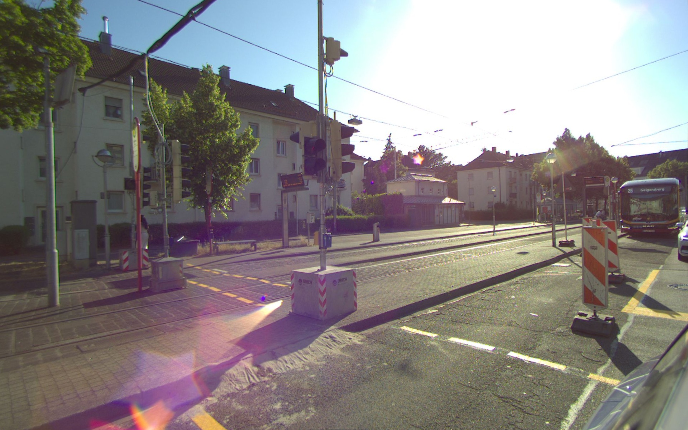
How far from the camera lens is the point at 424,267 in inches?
364

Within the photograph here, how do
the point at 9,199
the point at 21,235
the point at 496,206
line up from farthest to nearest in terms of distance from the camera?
1. the point at 496,206
2. the point at 9,199
3. the point at 21,235

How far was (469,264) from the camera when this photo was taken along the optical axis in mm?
9427

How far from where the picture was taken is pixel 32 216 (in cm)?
2028

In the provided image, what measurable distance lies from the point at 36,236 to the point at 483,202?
229ft

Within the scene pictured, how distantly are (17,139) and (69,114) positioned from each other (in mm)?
3110

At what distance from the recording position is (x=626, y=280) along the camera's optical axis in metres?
7.54

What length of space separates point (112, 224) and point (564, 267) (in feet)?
73.5

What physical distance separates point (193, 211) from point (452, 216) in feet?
103

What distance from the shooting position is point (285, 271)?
976 centimetres

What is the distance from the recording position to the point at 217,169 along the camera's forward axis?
15.2 meters

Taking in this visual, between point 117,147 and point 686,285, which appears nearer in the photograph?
point 686,285

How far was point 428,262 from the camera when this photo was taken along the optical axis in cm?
1121

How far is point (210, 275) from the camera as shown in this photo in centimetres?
988

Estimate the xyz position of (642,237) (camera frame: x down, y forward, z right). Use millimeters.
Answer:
(1318, 18191, 15510)

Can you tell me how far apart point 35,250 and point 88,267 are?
33.0 ft

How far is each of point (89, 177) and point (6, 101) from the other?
9895 mm

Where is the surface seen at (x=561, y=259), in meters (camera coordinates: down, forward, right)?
(1.44, 11.07, 6.92)

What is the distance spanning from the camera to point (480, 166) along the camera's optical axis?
237 ft

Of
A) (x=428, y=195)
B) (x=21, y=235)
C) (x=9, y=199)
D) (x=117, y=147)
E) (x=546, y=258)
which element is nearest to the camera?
(x=546, y=258)

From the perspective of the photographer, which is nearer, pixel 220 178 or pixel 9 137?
pixel 220 178

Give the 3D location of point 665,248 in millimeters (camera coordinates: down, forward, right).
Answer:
(1352, 13245, 12146)

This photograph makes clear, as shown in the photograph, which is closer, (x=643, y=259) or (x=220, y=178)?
(x=643, y=259)
